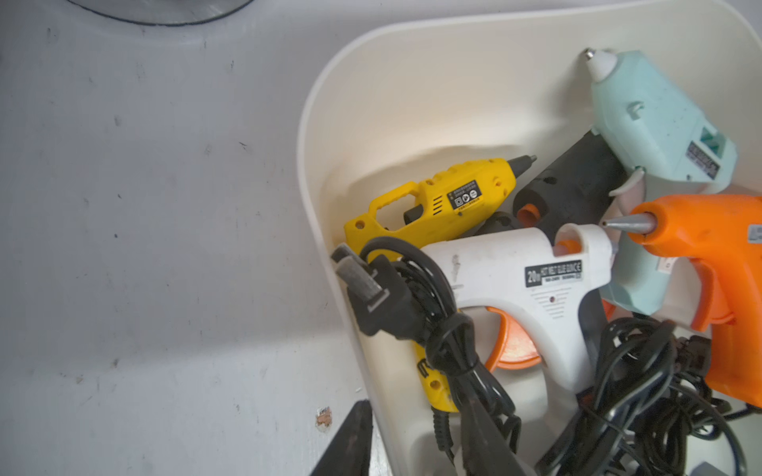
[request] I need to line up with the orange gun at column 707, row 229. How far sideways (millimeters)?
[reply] 148mm to the right, roughly.
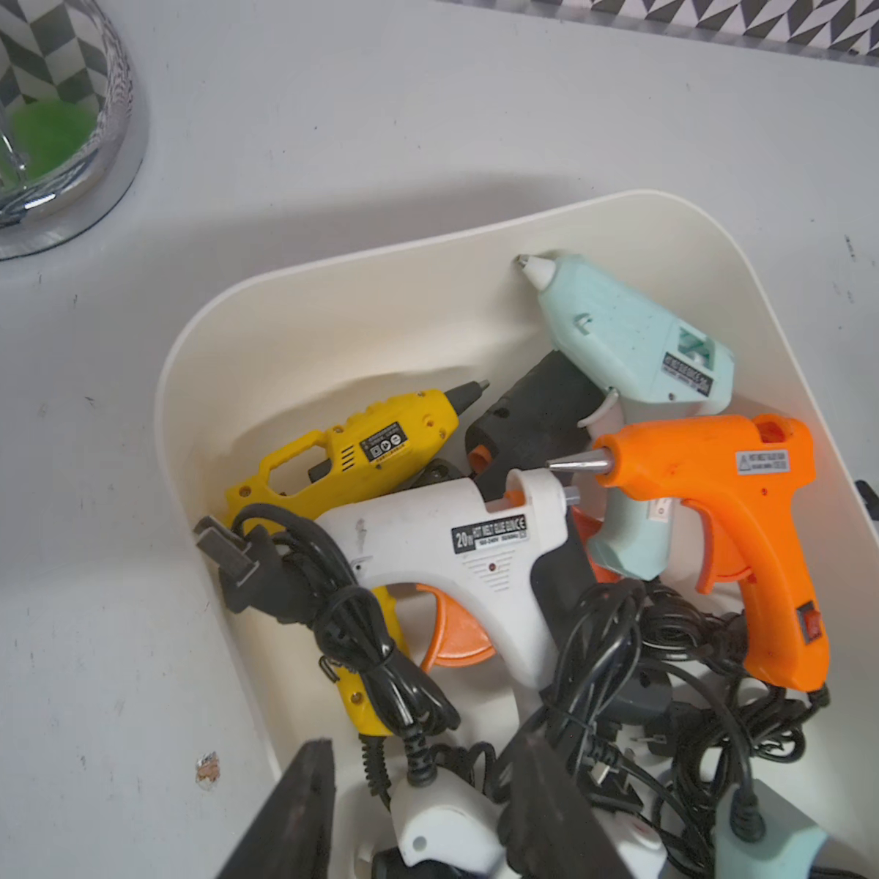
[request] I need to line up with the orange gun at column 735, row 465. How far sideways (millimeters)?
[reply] 144mm to the right, roughly.
